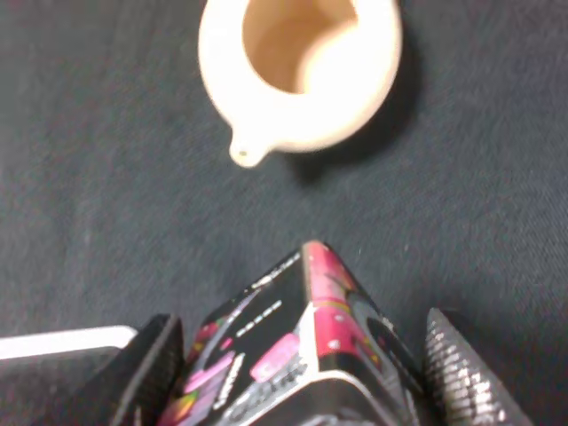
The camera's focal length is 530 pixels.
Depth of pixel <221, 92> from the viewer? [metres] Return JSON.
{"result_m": 0.22}
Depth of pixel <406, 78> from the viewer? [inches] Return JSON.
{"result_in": 11}
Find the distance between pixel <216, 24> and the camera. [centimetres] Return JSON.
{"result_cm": 22}
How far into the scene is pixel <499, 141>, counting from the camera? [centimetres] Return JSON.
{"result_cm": 27}
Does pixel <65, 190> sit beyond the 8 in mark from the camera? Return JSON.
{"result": true}
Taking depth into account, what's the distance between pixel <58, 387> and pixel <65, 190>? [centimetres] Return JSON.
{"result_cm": 10}
